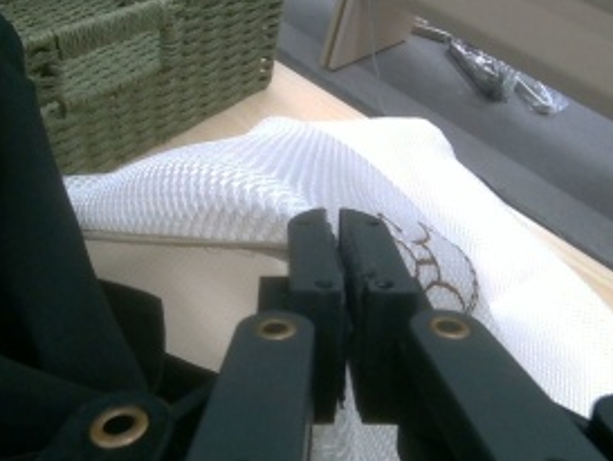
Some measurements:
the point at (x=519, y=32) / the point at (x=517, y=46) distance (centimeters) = 3.9
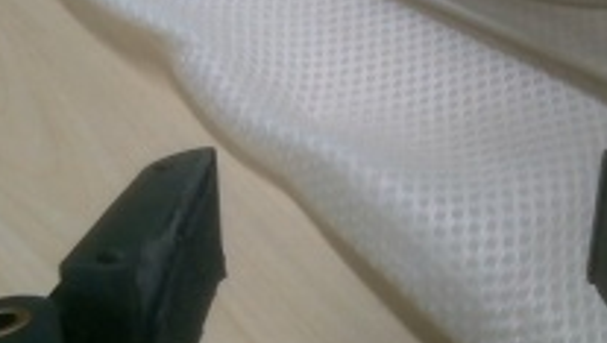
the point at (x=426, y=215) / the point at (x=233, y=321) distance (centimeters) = 5.5
